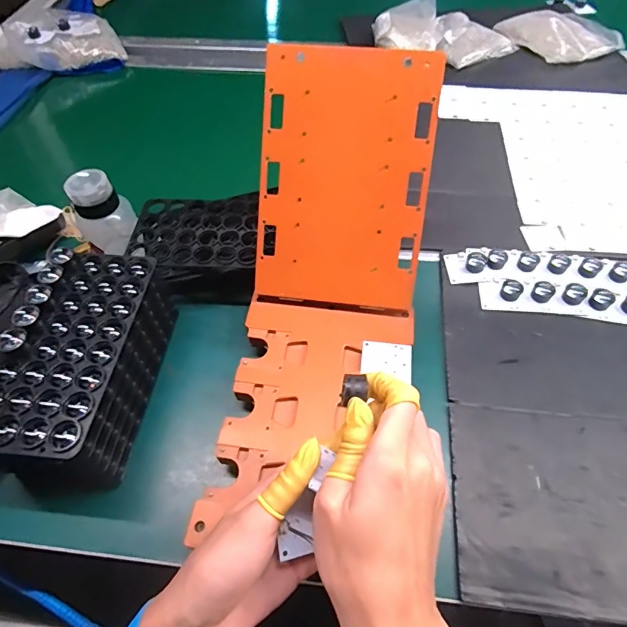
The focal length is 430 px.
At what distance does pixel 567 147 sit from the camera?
2.073 ft

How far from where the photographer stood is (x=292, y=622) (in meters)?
0.451

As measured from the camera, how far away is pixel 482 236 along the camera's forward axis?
1.767 ft

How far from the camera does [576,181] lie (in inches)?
23.46

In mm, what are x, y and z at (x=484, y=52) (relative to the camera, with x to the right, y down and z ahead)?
(306, -468, 767)

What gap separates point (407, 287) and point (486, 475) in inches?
7.24

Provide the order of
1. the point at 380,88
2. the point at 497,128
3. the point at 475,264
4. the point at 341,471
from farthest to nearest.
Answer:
the point at 497,128
the point at 475,264
the point at 380,88
the point at 341,471

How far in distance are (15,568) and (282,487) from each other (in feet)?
1.711

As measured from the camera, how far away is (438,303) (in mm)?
480

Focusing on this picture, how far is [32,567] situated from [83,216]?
0.461 metres

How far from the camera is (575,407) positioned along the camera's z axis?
409mm

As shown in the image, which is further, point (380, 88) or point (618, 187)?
point (618, 187)

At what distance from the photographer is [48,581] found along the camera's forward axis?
553mm

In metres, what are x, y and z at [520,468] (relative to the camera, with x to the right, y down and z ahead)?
(0.181, 0.136, 0.376)

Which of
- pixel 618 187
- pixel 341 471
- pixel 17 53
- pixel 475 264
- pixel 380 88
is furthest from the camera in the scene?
pixel 17 53

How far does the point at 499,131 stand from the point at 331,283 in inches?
16.73

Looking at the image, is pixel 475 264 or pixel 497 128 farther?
pixel 497 128

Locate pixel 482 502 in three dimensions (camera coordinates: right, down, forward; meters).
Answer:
(0.143, 0.161, 0.364)

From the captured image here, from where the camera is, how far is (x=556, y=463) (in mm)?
375

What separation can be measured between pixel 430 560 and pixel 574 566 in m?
0.187

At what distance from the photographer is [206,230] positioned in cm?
47.5

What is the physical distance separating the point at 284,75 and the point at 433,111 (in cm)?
14.0

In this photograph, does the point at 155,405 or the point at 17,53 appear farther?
the point at 17,53
